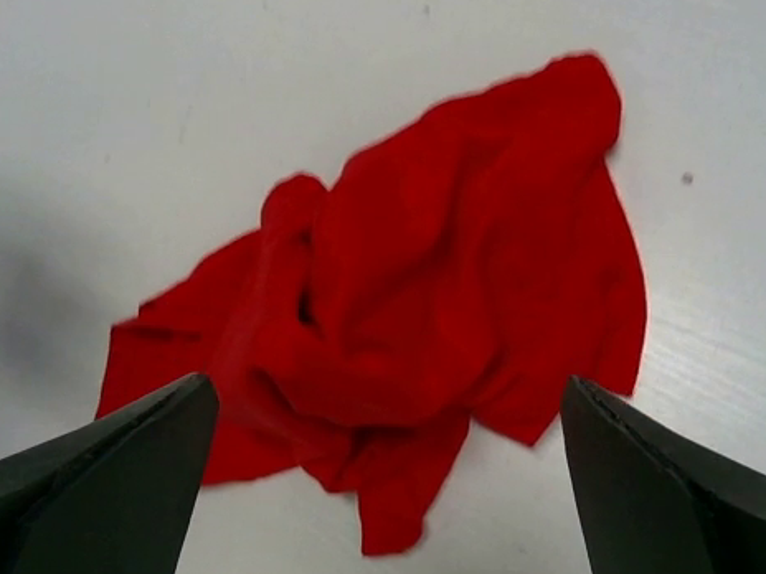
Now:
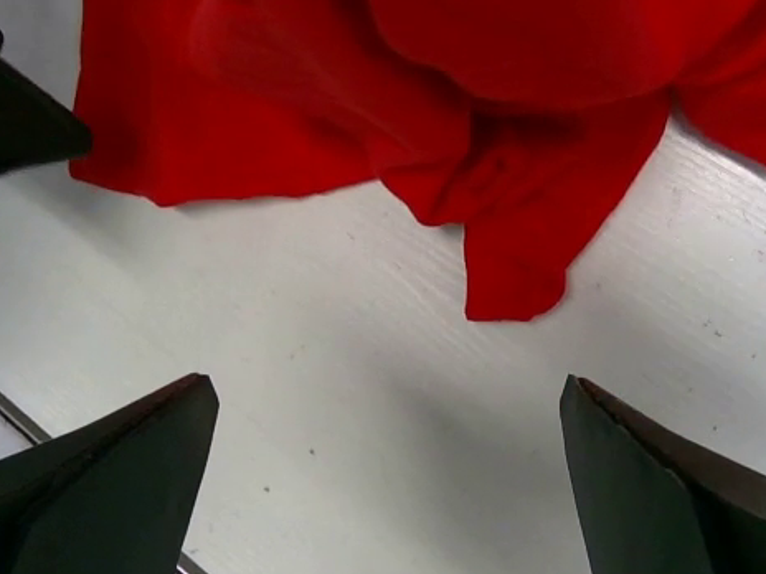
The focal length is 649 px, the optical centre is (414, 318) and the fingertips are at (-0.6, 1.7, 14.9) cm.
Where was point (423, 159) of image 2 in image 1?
[326, 454]
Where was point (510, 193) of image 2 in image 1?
[381, 470]
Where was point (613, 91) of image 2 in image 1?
[417, 414]
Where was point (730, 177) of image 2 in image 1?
[509, 452]
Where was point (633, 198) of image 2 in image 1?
[457, 469]
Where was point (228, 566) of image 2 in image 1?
out of view
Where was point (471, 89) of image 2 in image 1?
[339, 423]
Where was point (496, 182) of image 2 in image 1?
[371, 464]
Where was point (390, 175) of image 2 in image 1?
[307, 464]
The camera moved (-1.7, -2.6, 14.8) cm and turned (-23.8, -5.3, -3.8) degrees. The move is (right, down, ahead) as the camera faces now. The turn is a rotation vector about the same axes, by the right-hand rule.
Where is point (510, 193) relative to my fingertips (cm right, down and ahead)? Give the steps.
In image 1: (381, 470)
Lens distortion: small
Without the rotation = (381, 470) rotated by (23.8, 5.3, 3.8) degrees = (441, 196)
Parallax in x = 441 - 510 = -69 px
Pixels from centre = 441 - 414 = 27 px
Depth = (focal length * move right - pixels from centre * move ahead) / parallax = (649 * (-1.7) - 27 * 14.8) / (-69) = (-1103.3 - 399.6) / (-69) = -1502.9 / (-69) = 21.8 cm
Right of the camera = (x - centre x) * depth / focal length = (510 - 414) * 21.8 / 649 = 3.2 cm
Down from the camera = (y - centre y) * depth / focal length = (193 - 318) * 21.8 / 649 = -4.2 cm
From the fingertips = (right, down, depth) - fingertips = (3.2, -4.2, 21.8) - (-0.6, 1.7, 14.9) = (3.8, -5.9, 6.9) cm
Would closing now pinch that exact spot? no
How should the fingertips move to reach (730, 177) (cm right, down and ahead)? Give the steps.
In image 1: (509, 452)
Lens distortion: small
Without the rotation = (509, 452) rotated by (23.8, 5.3, 3.8) degrees = (572, 187)
Parallax in x = 572 - 730 = -158 px
Pixels from centre = 572 - 414 = 158 px
Depth = (focal length * move right - pixels from centre * move ahead) / parallax = (649 * (-1.7) - 158 * 14.8) / (-158) = (-1103.3 - 2338.4) / (-158) = -3441.7 / (-158) = 21.8 cm
Right of the camera = (x - centre x) * depth / focal length = (730 - 414) * 21.8 / 649 = 10.6 cm
Down from the camera = (y - centre y) * depth / focal length = (177 - 318) * 21.8 / 649 = -4.7 cm
From the fingertips = (right, down, depth) - fingertips = (10.6, -4.7, 21.8) - (-0.6, 1.7, 14.9) = (11.2, -6.4, 6.9) cm
Would closing now pinch that exact spot? no
